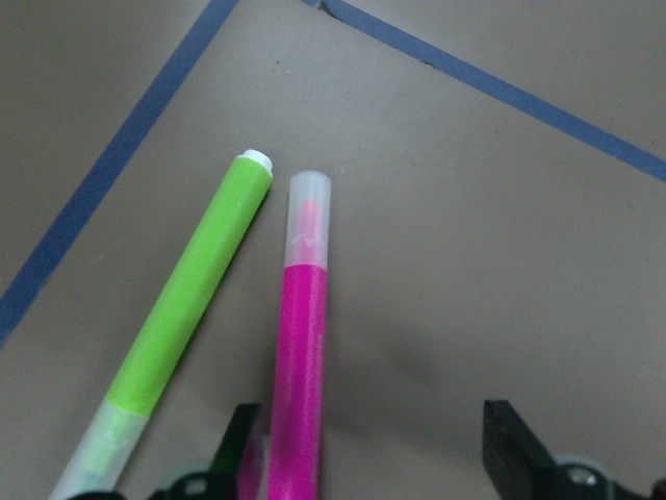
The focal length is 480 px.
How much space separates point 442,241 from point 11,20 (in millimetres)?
196

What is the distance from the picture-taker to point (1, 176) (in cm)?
17.7

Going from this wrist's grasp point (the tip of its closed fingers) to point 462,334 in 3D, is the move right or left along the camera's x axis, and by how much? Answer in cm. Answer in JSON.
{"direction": "right", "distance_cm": 3.6}

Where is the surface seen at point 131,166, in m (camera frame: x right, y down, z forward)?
(-0.077, -0.032, 0.184)

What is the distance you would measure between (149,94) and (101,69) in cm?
2.2

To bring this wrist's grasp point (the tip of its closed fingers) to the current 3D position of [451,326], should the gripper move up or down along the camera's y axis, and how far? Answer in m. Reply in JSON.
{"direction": "up", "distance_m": 0.029}

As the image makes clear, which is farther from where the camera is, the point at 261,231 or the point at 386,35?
the point at 386,35

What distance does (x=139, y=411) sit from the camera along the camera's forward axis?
154 millimetres

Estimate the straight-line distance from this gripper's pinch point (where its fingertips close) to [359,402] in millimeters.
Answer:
12

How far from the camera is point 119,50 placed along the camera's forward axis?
0.196 m

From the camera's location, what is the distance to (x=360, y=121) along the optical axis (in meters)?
0.200

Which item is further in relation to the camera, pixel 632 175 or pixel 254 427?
pixel 632 175

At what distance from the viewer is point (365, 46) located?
21.0 centimetres

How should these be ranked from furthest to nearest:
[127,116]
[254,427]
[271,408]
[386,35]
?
[386,35] > [127,116] > [271,408] > [254,427]

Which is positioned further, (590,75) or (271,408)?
(590,75)

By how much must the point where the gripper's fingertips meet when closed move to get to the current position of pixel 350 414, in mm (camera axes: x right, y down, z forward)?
(-7, 0, 9)

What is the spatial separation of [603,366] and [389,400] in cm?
8.4

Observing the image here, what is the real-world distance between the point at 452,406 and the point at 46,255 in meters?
0.155

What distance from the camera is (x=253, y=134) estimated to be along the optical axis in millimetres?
193

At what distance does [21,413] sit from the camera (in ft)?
0.517

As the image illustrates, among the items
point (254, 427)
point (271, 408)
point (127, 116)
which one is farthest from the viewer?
point (127, 116)

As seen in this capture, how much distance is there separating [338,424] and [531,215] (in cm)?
11.3

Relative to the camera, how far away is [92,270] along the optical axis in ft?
0.565

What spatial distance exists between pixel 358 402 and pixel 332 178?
0.085m

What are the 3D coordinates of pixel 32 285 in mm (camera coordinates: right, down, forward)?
(-106, 13, 169)

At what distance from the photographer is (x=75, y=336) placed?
0.166 metres

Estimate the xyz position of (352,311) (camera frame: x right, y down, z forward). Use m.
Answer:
(0.006, 0.023, 0.179)
